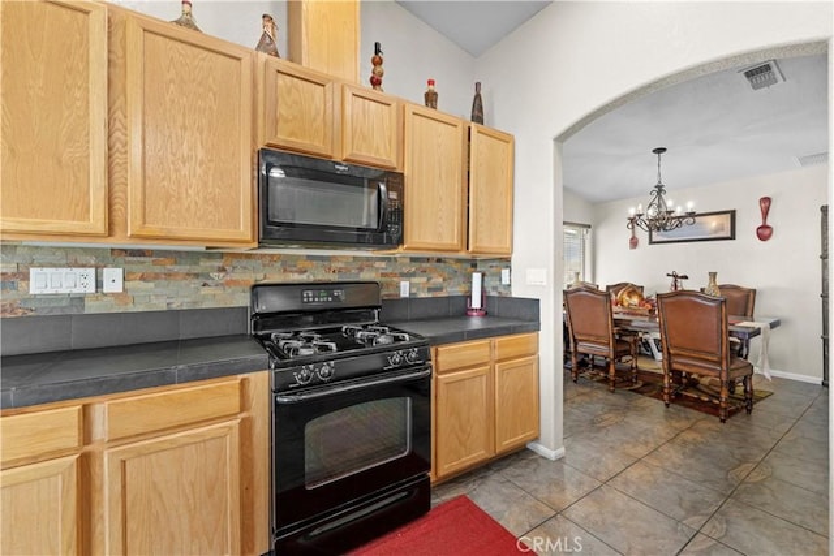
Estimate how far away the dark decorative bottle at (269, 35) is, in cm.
177.2
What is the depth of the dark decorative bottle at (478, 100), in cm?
258.8
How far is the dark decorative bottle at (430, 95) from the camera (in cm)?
231.7
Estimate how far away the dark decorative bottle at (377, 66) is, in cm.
208.8
